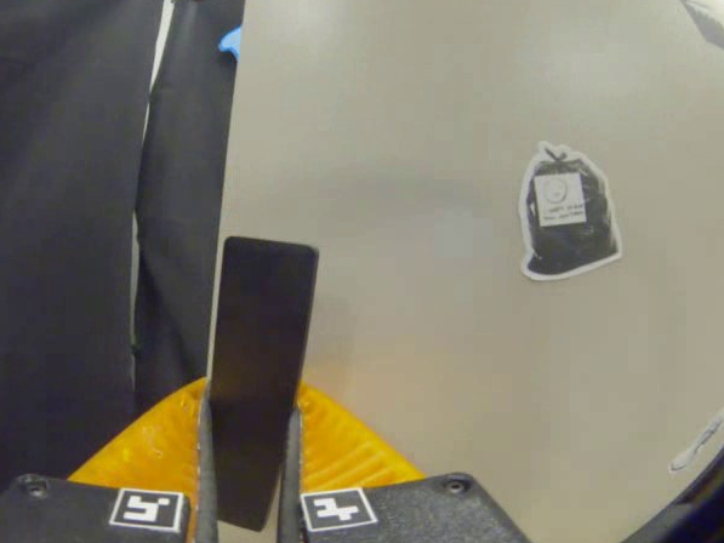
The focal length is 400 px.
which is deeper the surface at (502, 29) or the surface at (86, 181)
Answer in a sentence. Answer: The surface at (86, 181) is farther.
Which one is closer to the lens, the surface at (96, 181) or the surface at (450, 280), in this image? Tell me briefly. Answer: The surface at (450, 280).
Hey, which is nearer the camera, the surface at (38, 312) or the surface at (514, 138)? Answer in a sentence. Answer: It's the surface at (514, 138).
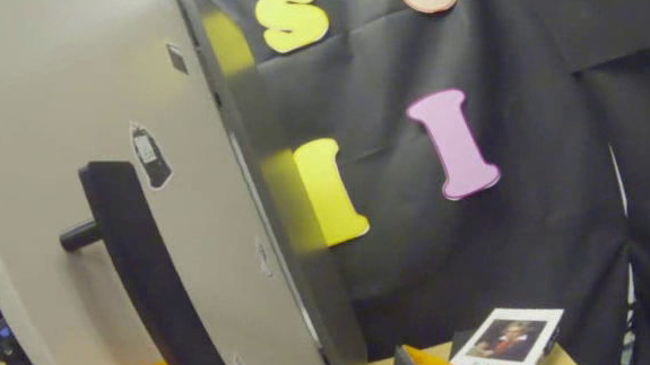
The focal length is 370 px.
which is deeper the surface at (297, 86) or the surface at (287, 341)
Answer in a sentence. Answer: The surface at (297, 86) is farther.
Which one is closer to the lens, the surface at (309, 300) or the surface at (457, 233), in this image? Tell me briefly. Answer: The surface at (309, 300).
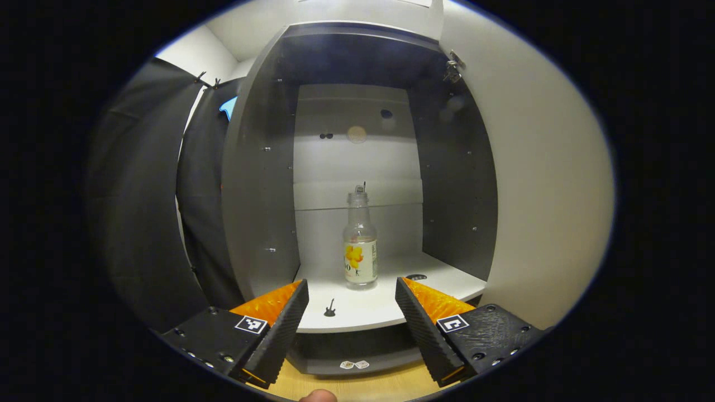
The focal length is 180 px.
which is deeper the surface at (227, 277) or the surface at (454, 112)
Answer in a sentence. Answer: The surface at (227, 277) is farther.
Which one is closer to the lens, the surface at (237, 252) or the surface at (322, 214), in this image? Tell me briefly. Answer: The surface at (237, 252).
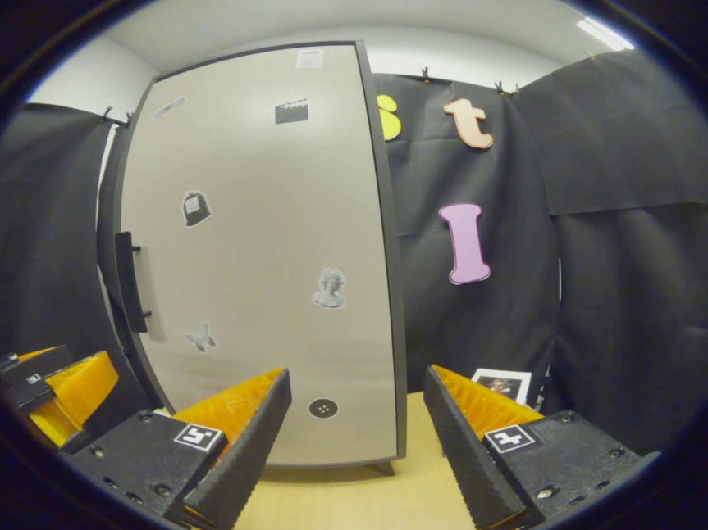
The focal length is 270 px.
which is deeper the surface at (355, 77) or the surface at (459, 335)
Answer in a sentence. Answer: The surface at (459, 335) is farther.
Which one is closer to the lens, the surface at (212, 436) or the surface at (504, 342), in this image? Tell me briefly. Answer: The surface at (212, 436).
